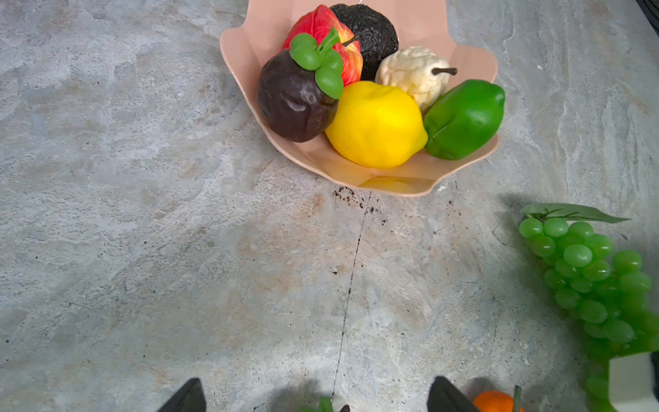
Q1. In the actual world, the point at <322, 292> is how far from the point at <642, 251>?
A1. 0.392 m

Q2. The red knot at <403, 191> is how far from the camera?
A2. not in view

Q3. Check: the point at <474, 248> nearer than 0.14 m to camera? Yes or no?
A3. no

